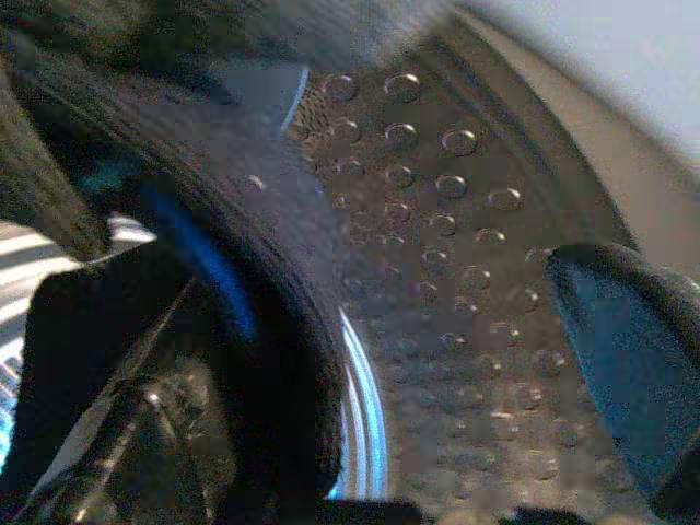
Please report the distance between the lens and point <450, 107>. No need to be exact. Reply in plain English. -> 10 inches.
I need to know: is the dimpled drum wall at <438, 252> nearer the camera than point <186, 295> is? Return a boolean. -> False
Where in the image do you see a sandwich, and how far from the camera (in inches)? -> There isn't a sandwich in this view.
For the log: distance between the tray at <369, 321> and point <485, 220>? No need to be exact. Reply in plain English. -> I can't see the tray here.
